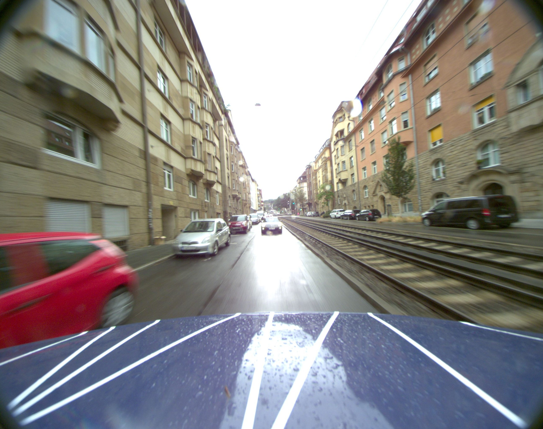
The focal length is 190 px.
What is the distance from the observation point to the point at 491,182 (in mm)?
14040

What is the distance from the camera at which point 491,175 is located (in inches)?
549

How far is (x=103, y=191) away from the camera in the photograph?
7726 mm

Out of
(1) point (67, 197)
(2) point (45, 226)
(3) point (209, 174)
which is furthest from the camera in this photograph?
(3) point (209, 174)

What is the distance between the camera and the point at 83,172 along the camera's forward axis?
22.8 ft

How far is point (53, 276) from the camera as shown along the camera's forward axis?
2.18 m

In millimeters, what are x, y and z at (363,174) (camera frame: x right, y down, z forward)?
(15724, -7236, 32967)

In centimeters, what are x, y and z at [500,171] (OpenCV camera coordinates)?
(1565, -312, 1310)

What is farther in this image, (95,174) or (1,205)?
(95,174)

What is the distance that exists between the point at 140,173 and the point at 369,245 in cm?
1210

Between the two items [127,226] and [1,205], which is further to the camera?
[127,226]

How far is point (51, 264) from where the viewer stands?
6.82 ft

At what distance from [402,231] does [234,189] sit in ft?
90.7

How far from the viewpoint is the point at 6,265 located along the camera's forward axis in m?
1.73

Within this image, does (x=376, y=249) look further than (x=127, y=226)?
No

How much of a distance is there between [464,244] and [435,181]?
47.7 feet

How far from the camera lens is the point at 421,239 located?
8881 millimetres

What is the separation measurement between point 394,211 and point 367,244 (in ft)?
65.5

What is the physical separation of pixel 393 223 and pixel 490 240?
10134mm

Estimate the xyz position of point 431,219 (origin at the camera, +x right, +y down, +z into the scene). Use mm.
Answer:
(11457, 183, 13789)

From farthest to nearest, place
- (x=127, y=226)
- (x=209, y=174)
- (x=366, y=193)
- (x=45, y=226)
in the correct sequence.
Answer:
1. (x=366, y=193)
2. (x=209, y=174)
3. (x=127, y=226)
4. (x=45, y=226)

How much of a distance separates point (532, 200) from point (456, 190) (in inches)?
195

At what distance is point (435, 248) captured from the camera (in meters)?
7.60
